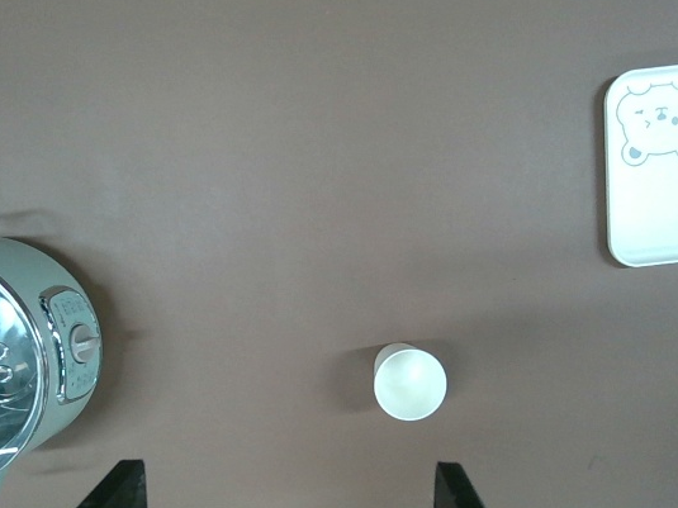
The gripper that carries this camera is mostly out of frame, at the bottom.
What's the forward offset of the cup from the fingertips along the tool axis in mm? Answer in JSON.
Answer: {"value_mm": 344}
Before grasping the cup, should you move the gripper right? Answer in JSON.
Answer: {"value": true}
